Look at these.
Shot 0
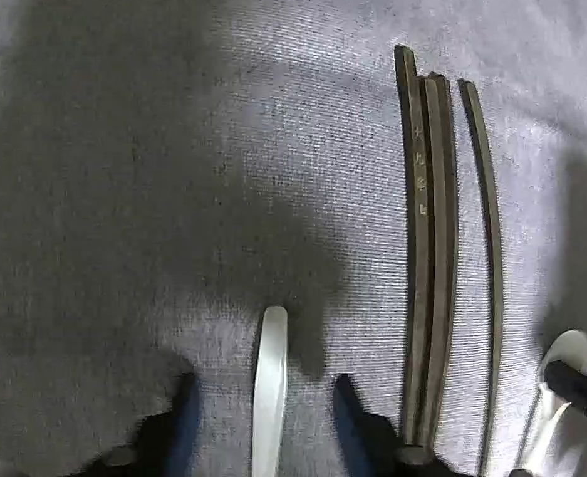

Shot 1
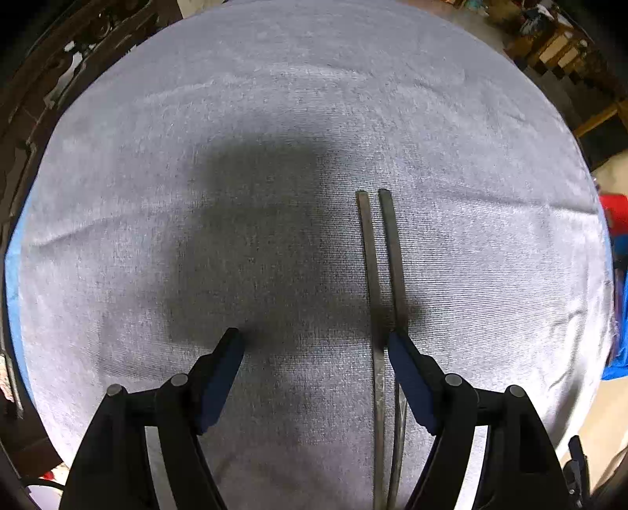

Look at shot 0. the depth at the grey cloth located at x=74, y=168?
10.2 centimeters.
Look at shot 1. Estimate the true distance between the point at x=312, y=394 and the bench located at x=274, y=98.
18.5 centimeters.
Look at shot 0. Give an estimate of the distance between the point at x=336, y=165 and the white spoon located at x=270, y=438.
10.0 centimeters.
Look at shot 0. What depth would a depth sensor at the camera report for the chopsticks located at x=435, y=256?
14.4 centimeters.
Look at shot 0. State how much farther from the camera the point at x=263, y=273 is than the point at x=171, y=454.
4.9 centimeters.
